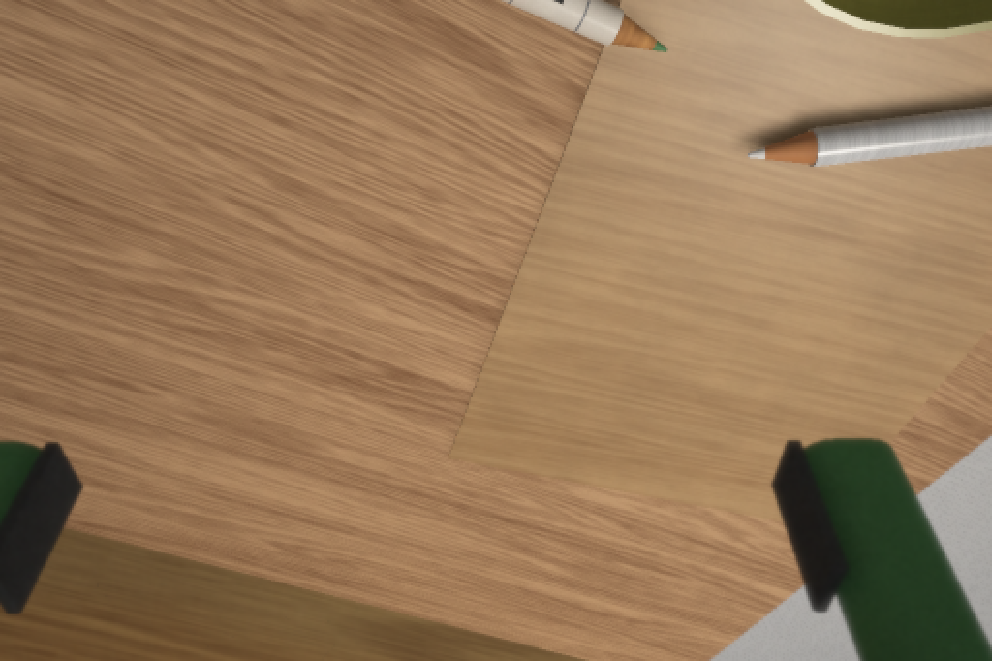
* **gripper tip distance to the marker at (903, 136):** 32.2 centimetres
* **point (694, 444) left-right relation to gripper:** right
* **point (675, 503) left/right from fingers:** right: 13.0 centimetres
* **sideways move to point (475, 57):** right: 0.1 centimetres
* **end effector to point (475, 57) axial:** 26.6 centimetres
